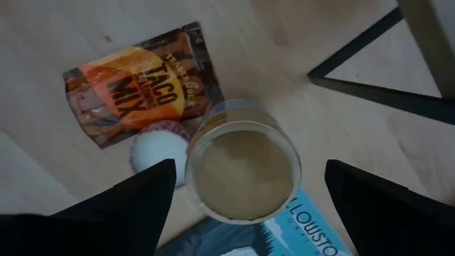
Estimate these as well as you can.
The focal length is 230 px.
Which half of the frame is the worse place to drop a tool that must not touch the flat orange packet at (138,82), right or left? left
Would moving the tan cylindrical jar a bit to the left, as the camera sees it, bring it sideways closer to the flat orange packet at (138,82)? yes
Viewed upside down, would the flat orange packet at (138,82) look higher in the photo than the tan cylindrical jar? no
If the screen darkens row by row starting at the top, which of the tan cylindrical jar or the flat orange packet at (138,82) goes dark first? the flat orange packet
